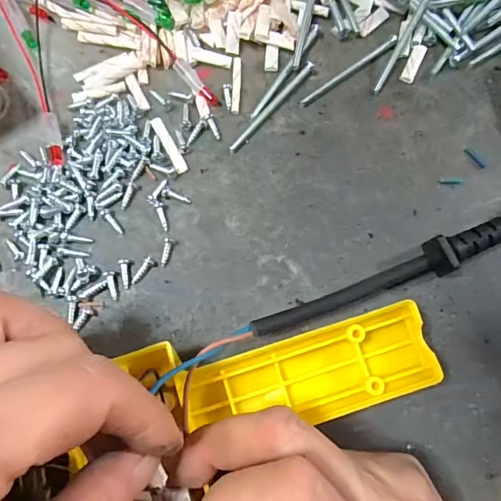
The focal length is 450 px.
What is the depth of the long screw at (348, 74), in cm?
23.2
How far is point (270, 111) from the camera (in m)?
0.23
